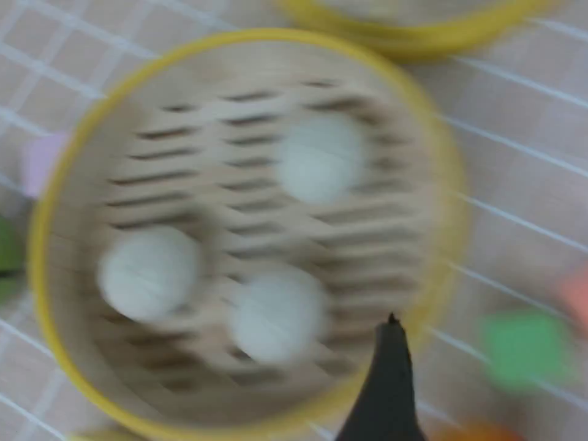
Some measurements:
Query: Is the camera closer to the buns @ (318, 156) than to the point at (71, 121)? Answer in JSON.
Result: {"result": true}
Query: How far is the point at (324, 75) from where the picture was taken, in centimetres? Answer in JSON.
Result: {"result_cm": 33.1}
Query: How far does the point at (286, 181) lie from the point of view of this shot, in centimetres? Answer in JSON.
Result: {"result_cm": 31.1}
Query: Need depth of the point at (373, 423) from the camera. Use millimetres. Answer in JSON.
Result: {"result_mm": 76}
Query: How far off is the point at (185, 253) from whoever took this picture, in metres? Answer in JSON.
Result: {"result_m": 0.318}
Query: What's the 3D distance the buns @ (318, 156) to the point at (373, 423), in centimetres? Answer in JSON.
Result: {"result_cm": 23.3}
